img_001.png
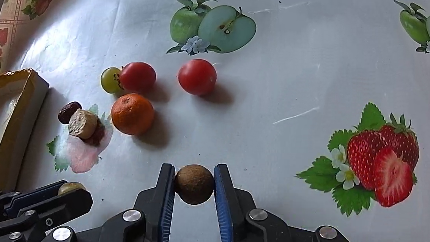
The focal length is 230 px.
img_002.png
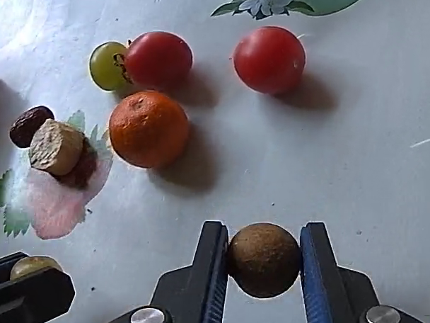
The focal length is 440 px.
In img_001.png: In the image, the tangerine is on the left.
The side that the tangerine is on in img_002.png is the left.
